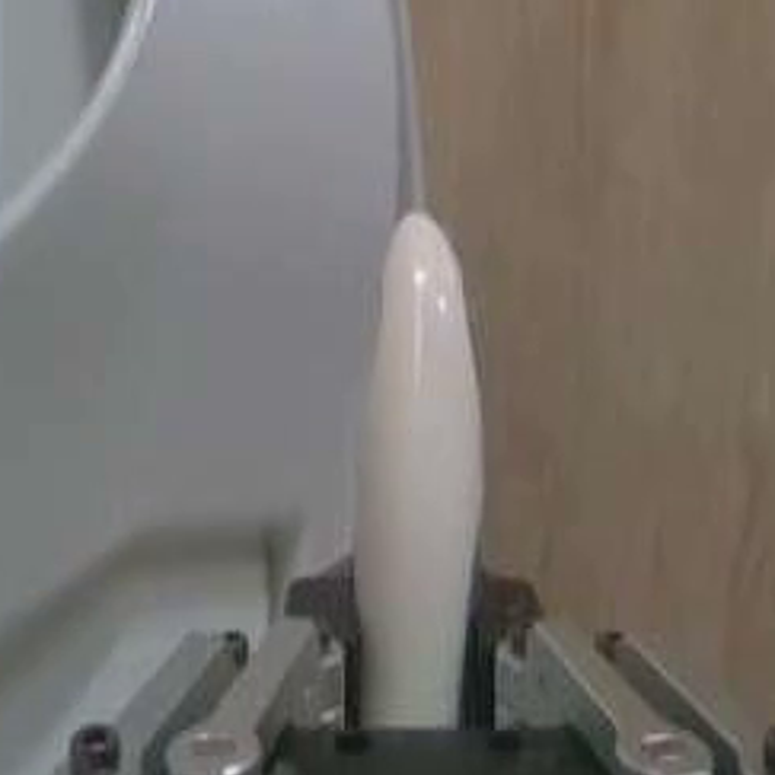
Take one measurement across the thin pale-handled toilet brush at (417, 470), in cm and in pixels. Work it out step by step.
Real size ~ 2.1 cm
Opposite edges: (363, 466), (484, 476)
Apparent size = sqrt((484 - 363)**2 + (476 - 466)**2) = 121 px
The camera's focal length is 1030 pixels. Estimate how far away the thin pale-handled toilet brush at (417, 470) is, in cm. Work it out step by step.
Distance = focal length * real size / apparent size = 1030 * 2.1 / 121 = 17.9 cm
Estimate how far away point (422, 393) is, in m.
0.177
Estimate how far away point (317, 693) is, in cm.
15.3
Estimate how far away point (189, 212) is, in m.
0.266
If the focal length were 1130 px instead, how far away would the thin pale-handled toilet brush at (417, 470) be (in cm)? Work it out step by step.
Distance = focal length * real size / apparent size = 1130 * 2.1 / 121 = 19.6 cm
